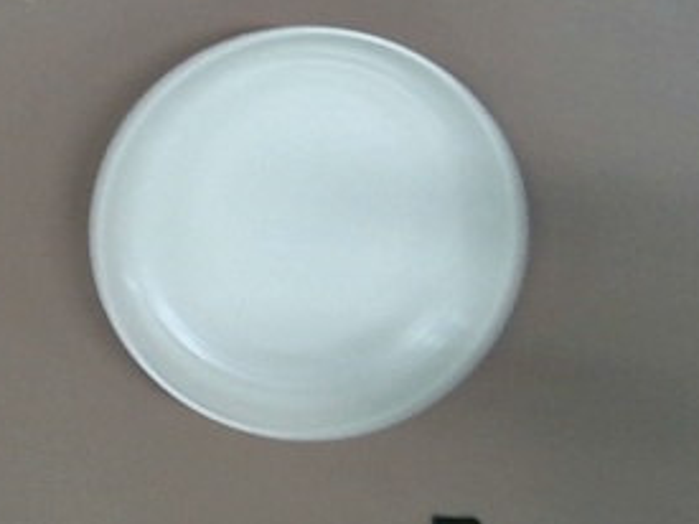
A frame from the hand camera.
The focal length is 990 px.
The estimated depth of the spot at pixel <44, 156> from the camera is 17.9 inches.
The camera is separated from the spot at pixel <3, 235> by 18.3 inches.
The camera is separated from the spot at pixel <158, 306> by 18.8 inches.
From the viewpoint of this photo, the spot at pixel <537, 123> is 18.9 inches away.
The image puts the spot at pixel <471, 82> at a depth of 18.5 inches.
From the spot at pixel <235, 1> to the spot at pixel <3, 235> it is 6.3 inches.
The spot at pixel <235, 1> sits 17.5 inches from the camera.
